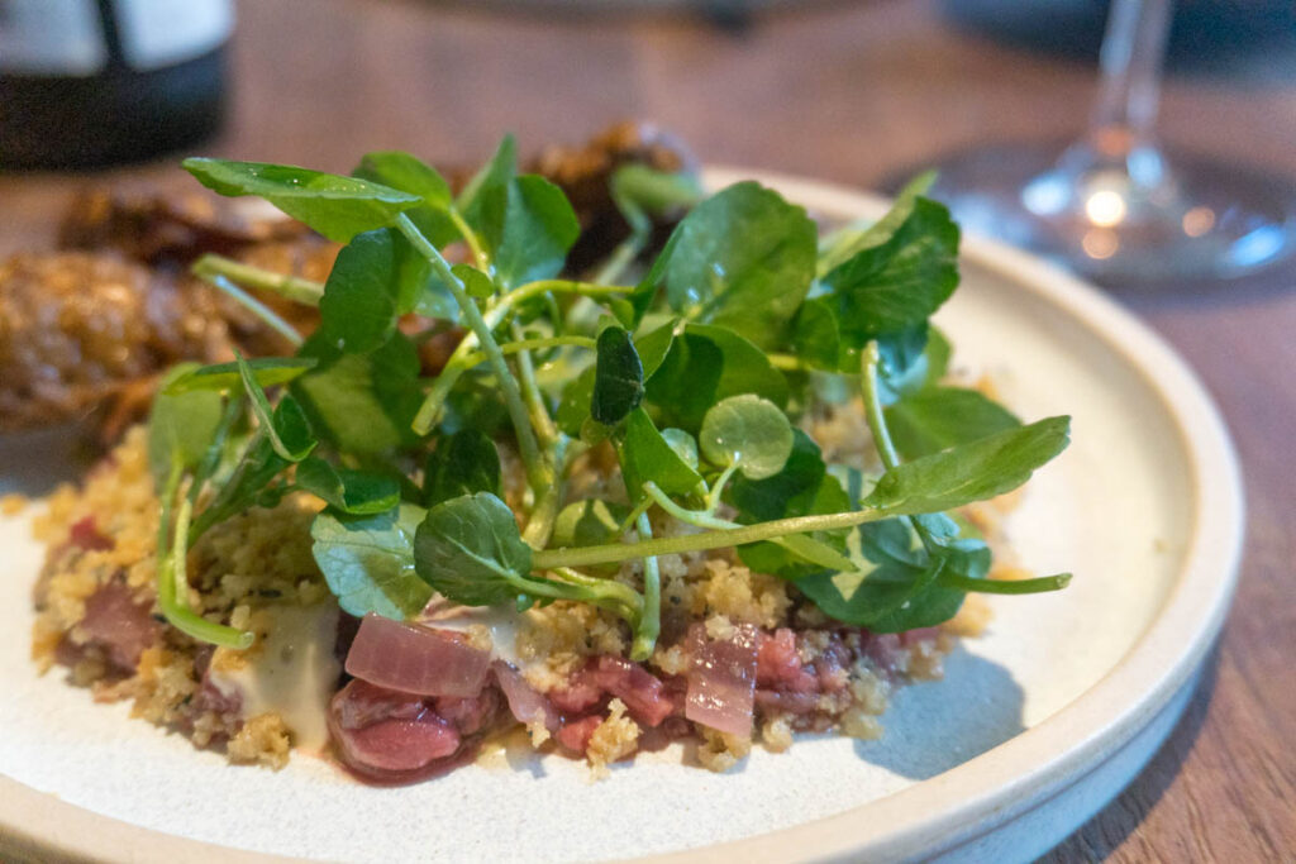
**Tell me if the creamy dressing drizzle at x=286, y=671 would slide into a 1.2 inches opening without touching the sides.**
Yes.

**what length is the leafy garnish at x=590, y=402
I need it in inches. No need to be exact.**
5 inches.

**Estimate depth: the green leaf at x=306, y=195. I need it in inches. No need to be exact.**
9 inches.

